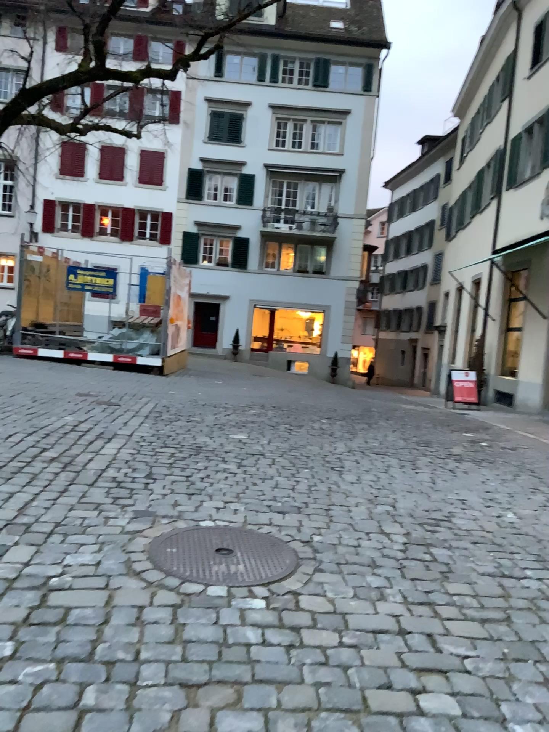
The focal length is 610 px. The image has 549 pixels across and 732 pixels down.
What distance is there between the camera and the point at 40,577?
8.88ft

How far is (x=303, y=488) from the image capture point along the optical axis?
14.8 feet

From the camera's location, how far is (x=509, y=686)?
2201mm

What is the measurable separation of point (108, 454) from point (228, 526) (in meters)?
1.75

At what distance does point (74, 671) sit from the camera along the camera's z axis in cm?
205

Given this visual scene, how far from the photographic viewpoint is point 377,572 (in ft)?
10.1

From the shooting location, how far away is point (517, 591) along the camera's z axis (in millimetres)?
3006

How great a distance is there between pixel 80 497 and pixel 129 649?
69.8 inches

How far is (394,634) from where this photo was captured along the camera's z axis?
246 cm

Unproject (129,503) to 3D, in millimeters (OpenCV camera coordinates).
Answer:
(-907, 910, 3793)

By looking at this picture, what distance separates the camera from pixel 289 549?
128 inches

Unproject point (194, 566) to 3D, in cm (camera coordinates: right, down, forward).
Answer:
(-38, 100, 291)

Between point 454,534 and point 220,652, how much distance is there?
80.1 inches

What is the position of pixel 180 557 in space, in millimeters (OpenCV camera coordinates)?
(-462, 988, 2998)

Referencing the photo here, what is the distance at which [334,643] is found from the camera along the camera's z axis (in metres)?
2.35
